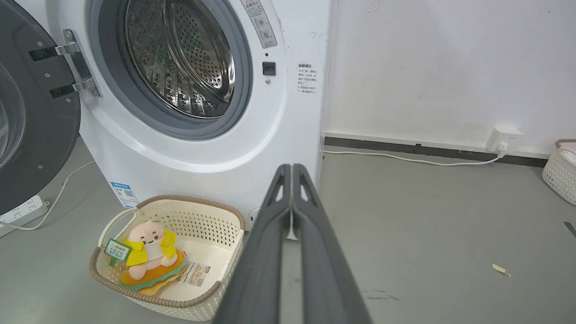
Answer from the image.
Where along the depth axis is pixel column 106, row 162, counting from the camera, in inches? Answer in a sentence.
In this image, the depth of pixel column 106, row 162 is roughly 24.1 inches.
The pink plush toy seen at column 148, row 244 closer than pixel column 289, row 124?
nope
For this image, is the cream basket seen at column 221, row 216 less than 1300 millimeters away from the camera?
yep
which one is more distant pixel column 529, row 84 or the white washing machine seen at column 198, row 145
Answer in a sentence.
Comparing pixel column 529, row 84 with the white washing machine seen at column 198, row 145, the object at greater depth is pixel column 529, row 84.
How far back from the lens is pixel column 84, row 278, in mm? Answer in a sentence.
In this image, the depth of pixel column 84, row 278 is roughly 585 millimeters.
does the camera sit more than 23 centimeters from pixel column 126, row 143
yep
